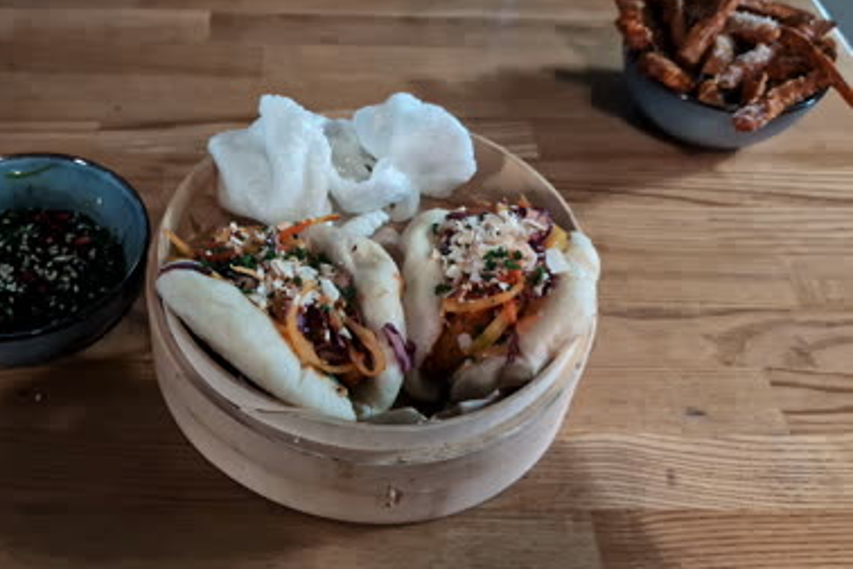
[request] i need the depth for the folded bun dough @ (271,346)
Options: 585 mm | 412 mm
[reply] 412 mm
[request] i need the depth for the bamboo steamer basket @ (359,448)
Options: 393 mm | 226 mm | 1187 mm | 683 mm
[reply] 393 mm
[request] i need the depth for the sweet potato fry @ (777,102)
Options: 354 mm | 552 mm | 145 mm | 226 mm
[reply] 552 mm
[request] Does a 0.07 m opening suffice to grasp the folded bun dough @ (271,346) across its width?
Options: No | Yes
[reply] No
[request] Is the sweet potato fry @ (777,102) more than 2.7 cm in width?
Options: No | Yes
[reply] No
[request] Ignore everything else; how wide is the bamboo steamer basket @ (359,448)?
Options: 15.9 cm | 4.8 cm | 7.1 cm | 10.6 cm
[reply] 15.9 cm
